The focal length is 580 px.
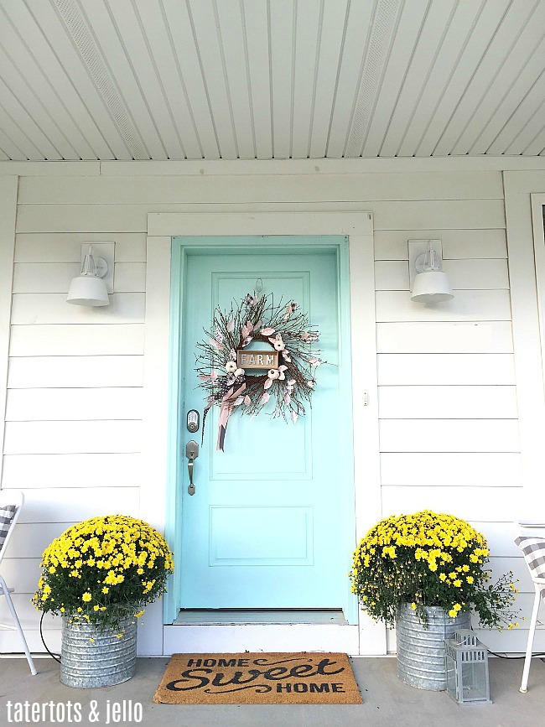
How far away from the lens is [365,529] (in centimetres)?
290

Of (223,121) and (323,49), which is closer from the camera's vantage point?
(323,49)

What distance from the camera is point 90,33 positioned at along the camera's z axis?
2.20 metres

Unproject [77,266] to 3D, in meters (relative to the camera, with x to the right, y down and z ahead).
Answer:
(-1.05, -0.52, 3.13)

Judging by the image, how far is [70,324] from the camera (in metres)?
3.08

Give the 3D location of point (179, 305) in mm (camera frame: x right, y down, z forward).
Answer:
(-493, -308, 3084)

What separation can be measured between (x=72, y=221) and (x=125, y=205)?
0.99ft

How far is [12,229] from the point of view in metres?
3.14

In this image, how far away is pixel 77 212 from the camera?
124 inches

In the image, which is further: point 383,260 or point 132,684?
point 383,260

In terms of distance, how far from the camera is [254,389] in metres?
3.13

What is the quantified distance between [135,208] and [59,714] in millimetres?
2388

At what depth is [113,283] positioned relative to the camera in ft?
10.2

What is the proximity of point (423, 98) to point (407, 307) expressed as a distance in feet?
3.31

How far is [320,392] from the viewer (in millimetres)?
3158

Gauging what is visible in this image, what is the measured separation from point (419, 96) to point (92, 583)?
2.57 m

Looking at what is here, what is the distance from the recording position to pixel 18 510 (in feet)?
8.77

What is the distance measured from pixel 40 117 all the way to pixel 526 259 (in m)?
2.56

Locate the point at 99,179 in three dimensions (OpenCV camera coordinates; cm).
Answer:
(-95, -101, 318)

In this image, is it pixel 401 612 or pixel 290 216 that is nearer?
pixel 401 612

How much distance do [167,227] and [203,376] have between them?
2.71 ft
